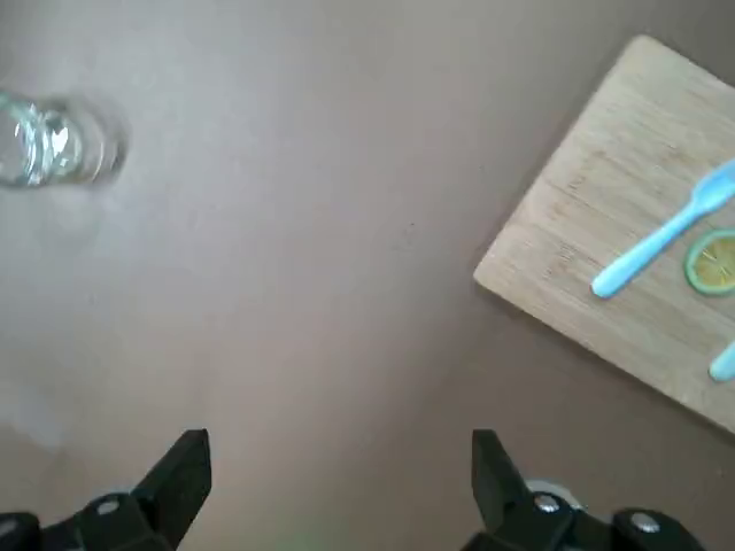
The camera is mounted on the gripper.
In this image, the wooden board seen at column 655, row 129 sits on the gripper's right.
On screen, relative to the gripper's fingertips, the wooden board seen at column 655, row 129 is higher.
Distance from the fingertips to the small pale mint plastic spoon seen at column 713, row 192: 39 cm.
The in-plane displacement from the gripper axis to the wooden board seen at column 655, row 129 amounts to 25 cm to the right and 15 cm up.
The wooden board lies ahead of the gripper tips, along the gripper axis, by 23 cm.
